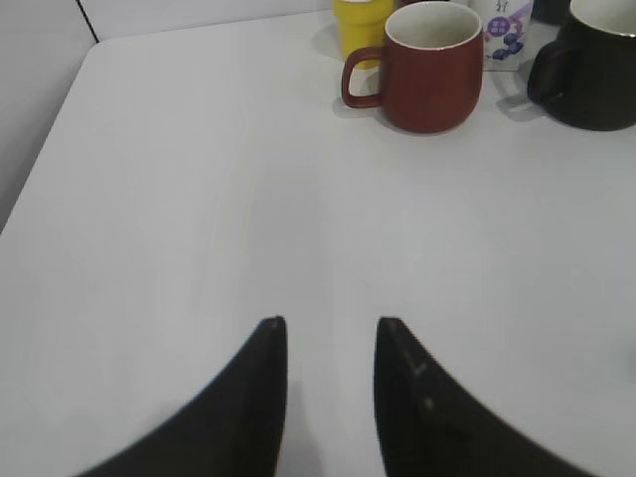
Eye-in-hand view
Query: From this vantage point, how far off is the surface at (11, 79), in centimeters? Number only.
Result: 48.3
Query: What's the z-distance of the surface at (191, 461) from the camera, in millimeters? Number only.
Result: 64
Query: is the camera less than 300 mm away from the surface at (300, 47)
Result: No.
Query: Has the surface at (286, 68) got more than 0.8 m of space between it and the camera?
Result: No.
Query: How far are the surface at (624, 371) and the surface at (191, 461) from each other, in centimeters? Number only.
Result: 29.2
